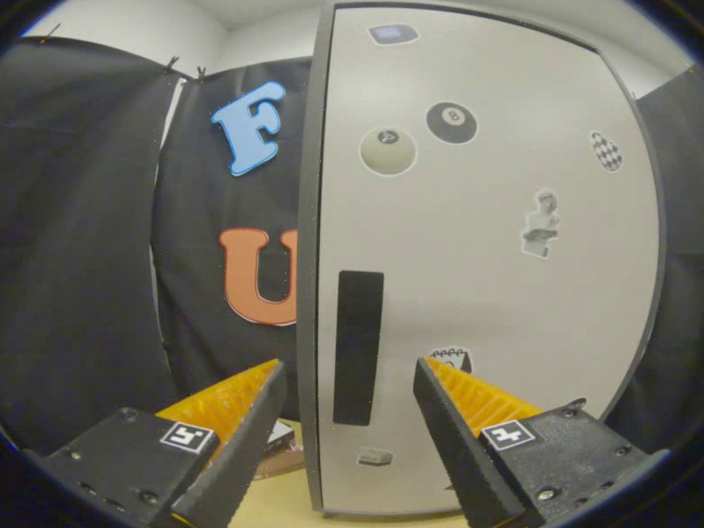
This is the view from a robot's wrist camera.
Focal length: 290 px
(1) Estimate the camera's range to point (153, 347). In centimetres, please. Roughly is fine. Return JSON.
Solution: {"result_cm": 88}
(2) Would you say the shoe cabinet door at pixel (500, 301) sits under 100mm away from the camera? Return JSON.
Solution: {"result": false}
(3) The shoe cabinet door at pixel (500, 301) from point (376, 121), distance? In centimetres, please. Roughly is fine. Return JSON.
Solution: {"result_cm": 21}
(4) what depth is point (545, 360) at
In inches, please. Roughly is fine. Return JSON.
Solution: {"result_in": 8}
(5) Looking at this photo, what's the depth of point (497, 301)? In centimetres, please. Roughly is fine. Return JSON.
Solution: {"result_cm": 22}
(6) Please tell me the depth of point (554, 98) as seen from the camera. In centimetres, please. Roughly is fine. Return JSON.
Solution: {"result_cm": 19}
